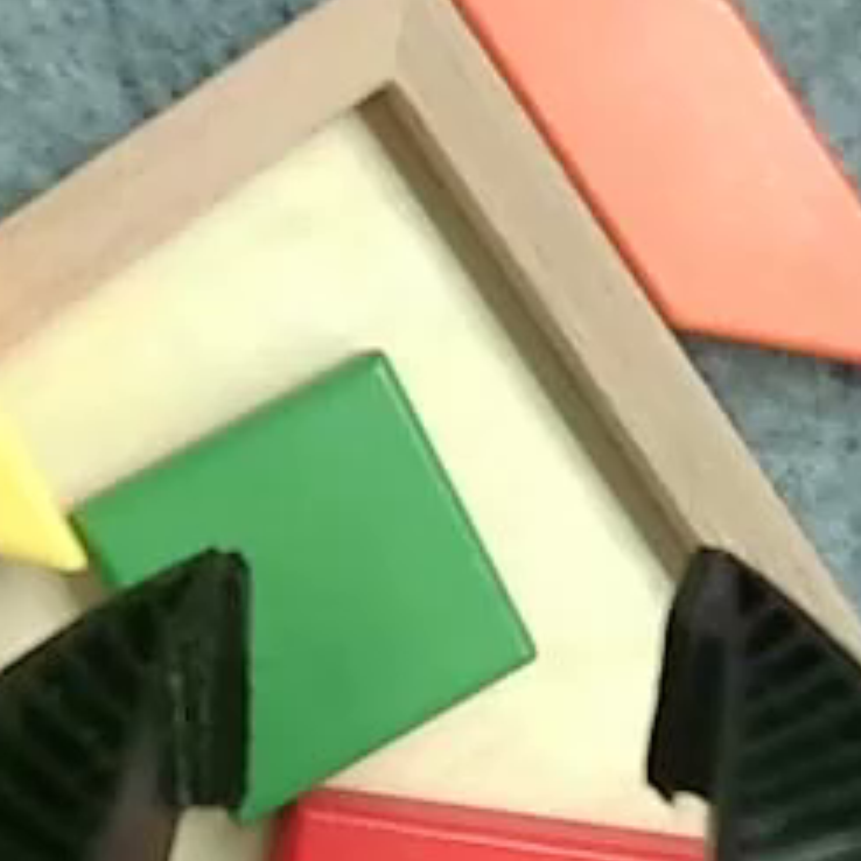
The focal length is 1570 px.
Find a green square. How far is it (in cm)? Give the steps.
Pixel: (295, 554)
Edge pixels: (221, 429), (392, 739)
Size in pixels = √((392 − 221)² + (739 − 429)²) = 354 px
Real size ≈ 3.5 cm
Distance = focal length × real size / size in pixels = 1570 × 3.5 / 354 = 15.5 cm
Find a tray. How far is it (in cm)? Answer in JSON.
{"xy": [208, 145], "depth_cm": 15.5}
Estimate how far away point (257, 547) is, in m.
0.154
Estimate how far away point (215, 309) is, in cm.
16.3
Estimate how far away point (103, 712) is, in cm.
10.5
